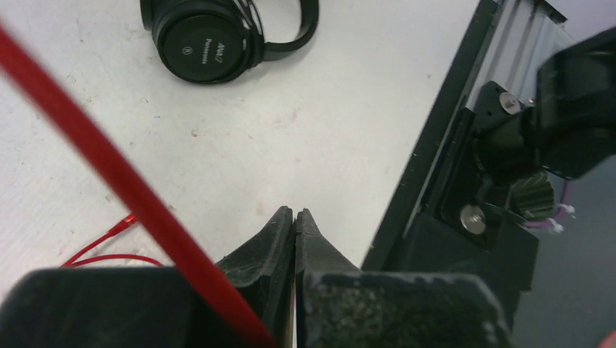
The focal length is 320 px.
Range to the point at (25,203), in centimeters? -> About 20.6 cm from the camera.
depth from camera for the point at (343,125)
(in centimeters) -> 30.1 cm, roughly.
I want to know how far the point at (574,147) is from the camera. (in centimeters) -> About 23.0 cm from the camera.
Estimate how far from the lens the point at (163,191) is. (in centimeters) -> Roughly 23.5 cm.
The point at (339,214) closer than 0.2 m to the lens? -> No.
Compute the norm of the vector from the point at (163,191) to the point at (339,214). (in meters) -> Roughly 0.144 m.
